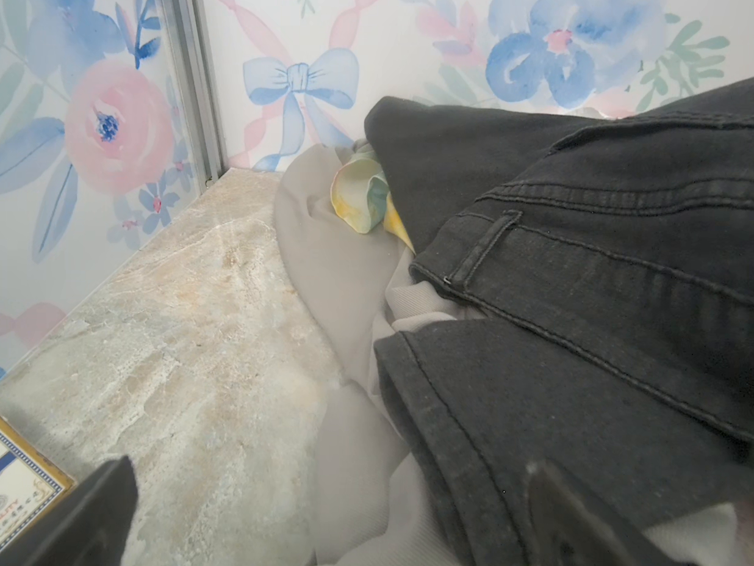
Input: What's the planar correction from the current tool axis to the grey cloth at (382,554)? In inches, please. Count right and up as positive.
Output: (0.8, -2.9)
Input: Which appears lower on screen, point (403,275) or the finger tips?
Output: the finger tips
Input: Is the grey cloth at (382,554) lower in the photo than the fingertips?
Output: yes
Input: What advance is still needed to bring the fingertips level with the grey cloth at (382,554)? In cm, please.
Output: 2.5
